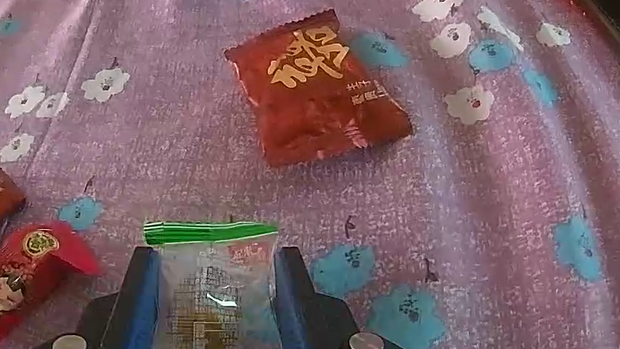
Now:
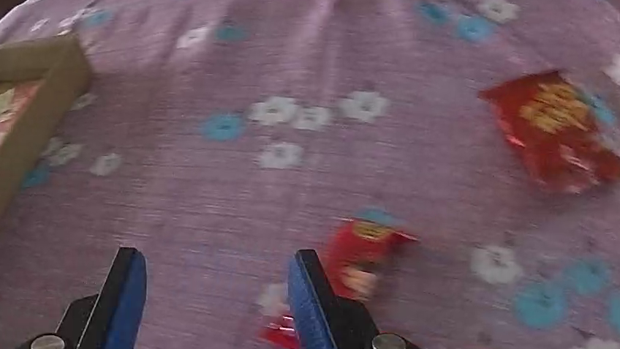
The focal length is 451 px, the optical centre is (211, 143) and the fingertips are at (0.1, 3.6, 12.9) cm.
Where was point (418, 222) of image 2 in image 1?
[127, 209]
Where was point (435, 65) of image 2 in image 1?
[189, 30]
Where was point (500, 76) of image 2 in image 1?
[264, 31]
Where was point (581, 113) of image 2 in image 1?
[338, 58]
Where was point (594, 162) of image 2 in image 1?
[353, 117]
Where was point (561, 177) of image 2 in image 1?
[304, 141]
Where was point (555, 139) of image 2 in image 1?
[298, 94]
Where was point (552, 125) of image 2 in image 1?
[295, 78]
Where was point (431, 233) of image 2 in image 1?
[138, 221]
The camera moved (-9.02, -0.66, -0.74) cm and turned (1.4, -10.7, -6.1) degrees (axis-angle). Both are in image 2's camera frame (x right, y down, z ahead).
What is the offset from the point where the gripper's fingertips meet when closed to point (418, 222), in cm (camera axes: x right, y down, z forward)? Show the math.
Same point in image 1: (127, 209)
Lens distortion: too large to triangulate
Estimated depth ≈ 17.4 cm
Right of the camera ≈ 8.7 cm
Down from the camera ≈ 3.4 cm
From the fingertips = (right, down, depth) - fingertips = (8.7, 3.4, 17.4) - (0.1, 3.6, 12.9) = (8.6, -0.2, 4.5) cm
Between the fingers? no
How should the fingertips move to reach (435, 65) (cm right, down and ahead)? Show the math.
Same point in image 1: (189, 30)
Lens distortion: too large to triangulate
Estimated depth ≈ 23.2 cm
Right of the camera ≈ 12.7 cm
Down from the camera ≈ -4.4 cm
From the fingertips = (right, down, depth) - fingertips = (12.7, -4.4, 23.2) - (0.1, 3.6, 12.9) = (12.6, -8.0, 10.3) cm
Between the fingers? no
